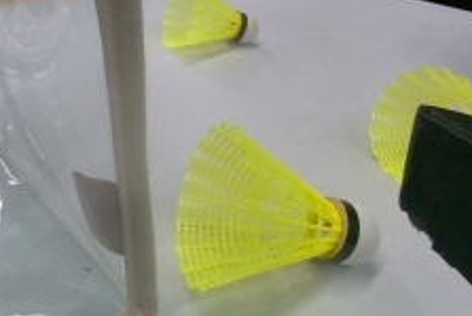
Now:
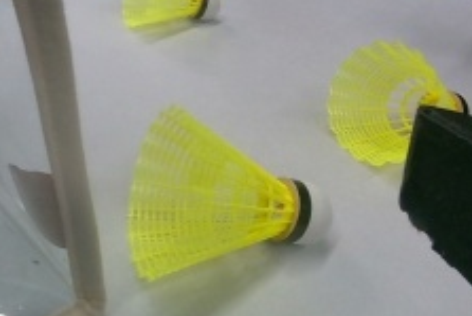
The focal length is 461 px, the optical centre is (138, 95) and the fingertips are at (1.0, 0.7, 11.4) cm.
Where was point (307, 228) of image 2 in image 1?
[354, 249]
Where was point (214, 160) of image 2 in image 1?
[262, 176]
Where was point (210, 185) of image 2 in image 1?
[258, 202]
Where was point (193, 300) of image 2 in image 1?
[242, 313]
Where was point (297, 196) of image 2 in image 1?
[344, 215]
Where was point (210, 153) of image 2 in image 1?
[258, 170]
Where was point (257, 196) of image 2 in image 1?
[305, 213]
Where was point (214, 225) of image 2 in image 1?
[263, 241]
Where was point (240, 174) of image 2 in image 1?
[288, 192]
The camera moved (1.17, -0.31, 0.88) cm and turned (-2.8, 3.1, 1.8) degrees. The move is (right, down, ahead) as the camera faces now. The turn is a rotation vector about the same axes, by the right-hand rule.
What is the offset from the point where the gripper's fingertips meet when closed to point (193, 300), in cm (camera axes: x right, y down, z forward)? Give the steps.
In image 1: (242, 313)
Lens distortion: small
With the camera's turn undone = (242, 313) rotated by (2.8, -3.1, -1.8) degrees = (220, 281)
Shift in x = 220 - 193 = 27 px
Pixels from centre = 220 - 138 = 82 px
Depth = (focal length * move right - pixels from centre * move ahead) / shift = (461 * 1.17 - 82 * 0.88) / 27 = (539.37 - 72.16) / 27 = 467.21 / 27 = 17.3 cm
Right of the camera = (x - centre x) * depth / focal length = (193 - 138) * 17.3 / 461 = 2.1 cm
Down from the camera = (y - centre y) * depth / focal length = (300 - 95) * 17.3 / 461 = 7.7 cm
Offset = (right, down, depth) - fingertips = (2.1, 7.7, 17.3) - (1.0, 0.7, 11.4) = (1.1, 7.0, 5.9) cm
Would the fingertips close on that exact spot? no
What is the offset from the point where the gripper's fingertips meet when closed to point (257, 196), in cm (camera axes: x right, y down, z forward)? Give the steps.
In image 1: (305, 213)
Lens distortion: small
With the camera's turn undone = (305, 213) rotated by (2.8, -3.1, -1.8) degrees = (279, 183)
Shift in x = 279 - 257 = 22 px
Pixels from centre = 279 - 138 = 141 px
Depth = (focal length * move right - pixels from centre * move ahead) / shift = (461 * 1.17 - 141 * 0.88) / 22 = (539.37 - 124.08) / 22 = 415.29 / 22 = 18.9 cm
Right of the camera = (x - centre x) * depth / focal length = (257 - 138) * 18.9 / 461 = 4.9 cm
Down from the camera = (y - centre y) * depth / focal length = (196 - 95) * 18.9 / 461 = 4.1 cm
Offset = (right, down, depth) - fingertips = (4.9, 4.1, 18.9) - (1.0, 0.7, 11.4) = (3.9, 3.4, 7.5) cm
Would the fingertips close on that exact spot? no
